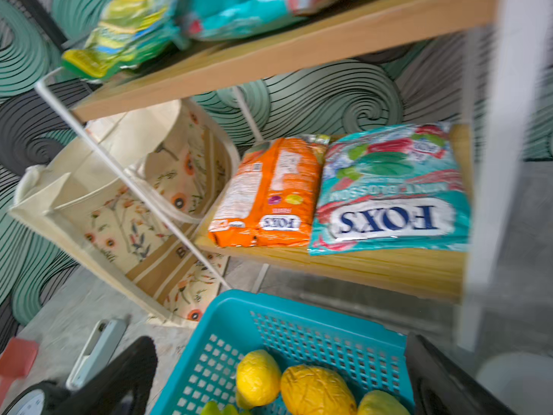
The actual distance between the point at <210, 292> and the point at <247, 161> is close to 25.5cm.
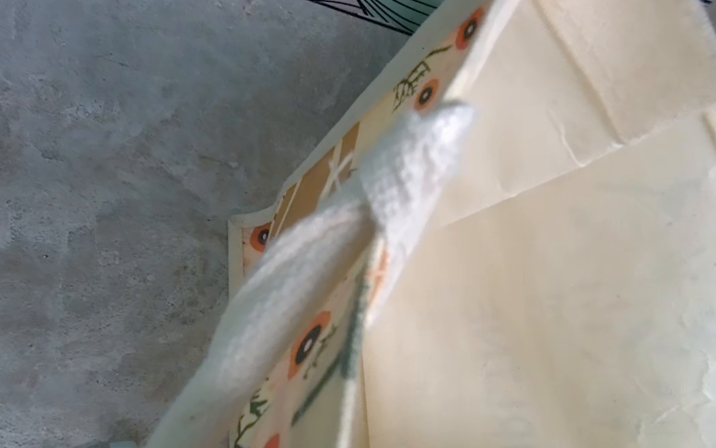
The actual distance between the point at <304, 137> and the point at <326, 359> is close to 38.7cm.
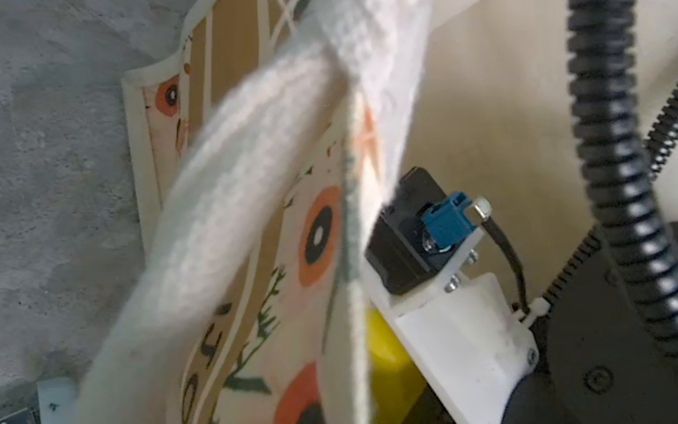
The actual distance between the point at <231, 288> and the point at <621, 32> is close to 9.0cm.
